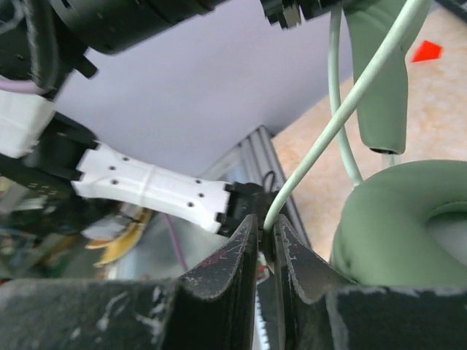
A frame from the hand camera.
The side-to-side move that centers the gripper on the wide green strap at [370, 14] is 5.3 cm to the right.
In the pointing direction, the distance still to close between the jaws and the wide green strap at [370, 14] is 8.7 cm.
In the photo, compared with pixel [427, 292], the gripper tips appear higher.
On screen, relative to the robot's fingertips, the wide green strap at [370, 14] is higher.
